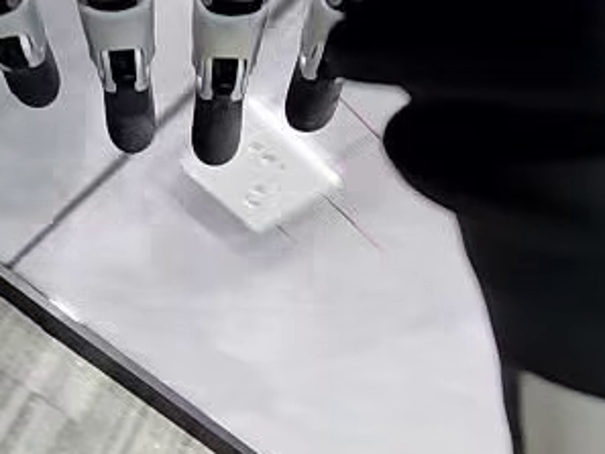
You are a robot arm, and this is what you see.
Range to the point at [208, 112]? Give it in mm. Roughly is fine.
about 163mm
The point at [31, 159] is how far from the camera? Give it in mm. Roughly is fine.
about 513mm
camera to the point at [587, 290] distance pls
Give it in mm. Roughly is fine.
about 69mm
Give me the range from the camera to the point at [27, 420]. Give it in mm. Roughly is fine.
about 652mm
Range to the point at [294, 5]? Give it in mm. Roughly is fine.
about 371mm
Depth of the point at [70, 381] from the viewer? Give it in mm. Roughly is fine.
about 702mm
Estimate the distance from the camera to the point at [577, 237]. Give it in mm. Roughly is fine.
about 66mm
